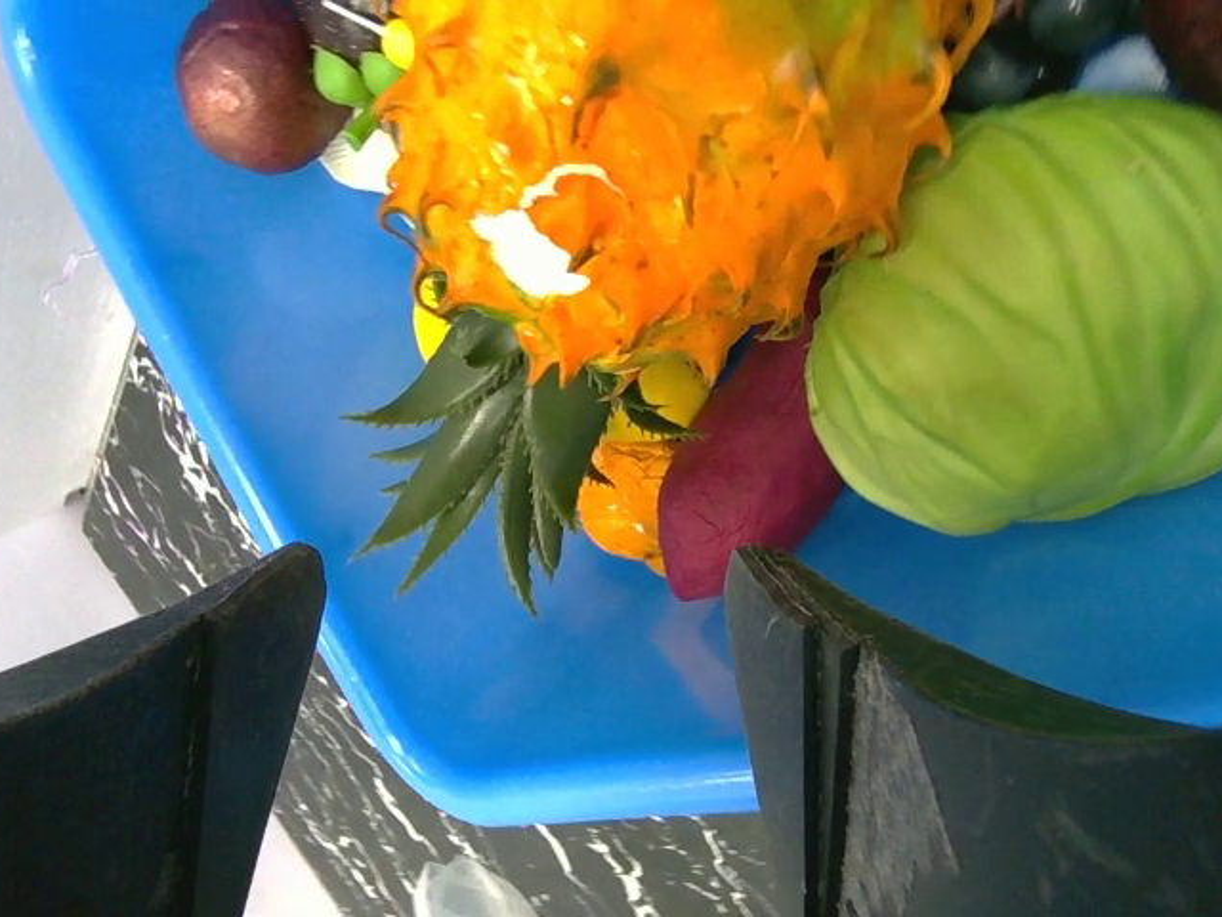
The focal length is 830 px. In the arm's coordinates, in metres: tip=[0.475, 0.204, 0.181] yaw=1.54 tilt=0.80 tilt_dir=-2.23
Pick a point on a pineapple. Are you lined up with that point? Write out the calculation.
Pineapple: at (659, 144)
Where the gripper would land, going straight down: (796, 391)
Gap right in the image ~ 0.016 m (as if seen from straight overhead; perspective puts the point's pixel left of the landing spot)
Gap up in the image ~ 0.071 m
Image right, in the arm's axes = (cos(yaw), sin(yaw)) = (cos(1.54), sin(1.54)) = (0.031, 1.000)
Image up, in the arm's axes = (-sin(yaw), cos(yaw)) = (-1.000, 0.031)
Move = gap right * image right + gap up * image up = 0.016 * (0.031, 1.000) + 0.071 * (-1.000, 0.031) = (-0.071, 0.018) m
New position = tip + move = (0.475, 0.204) + (-0.071, 0.018) = (0.404, 0.222) m
Length of the move = sqrt((-0.071)**2 + 0.018**2) = 0.073 m
Lined up (within 0.02 m)? 0.073 >= 0.02, so no
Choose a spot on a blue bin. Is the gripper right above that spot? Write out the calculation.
Blue bin: at (1182, 610)
Where the gripper would land, going straight down: (796, 391)
Gap right in the image ~ 0.096 m
Gap up in the image ~ -0.003 m
Image right, in the arm's axes = (cos(yaw), sin(yaw)) = (cos(1.54), sin(1.54)) = (0.031, 1.000)
Image up, in the arm's axes = (-sin(yaw), cos(yaw)) = (-1.000, 0.031)
Move = gap right * image right + gap up * image up = 0.096 * (0.031, 1.000) + (-0.003) * (-1.000, 0.031) = (0.006, 0.096) m
New position = tip + move = (0.475, 0.204) + (0.006, 0.096) = (0.481, 0.300) m
Length of the move = sqrt(0.006**2 + 0.096**2) = 0.096 m
Lined up (within 0.02 m)? 0.096 >= 0.02, so no
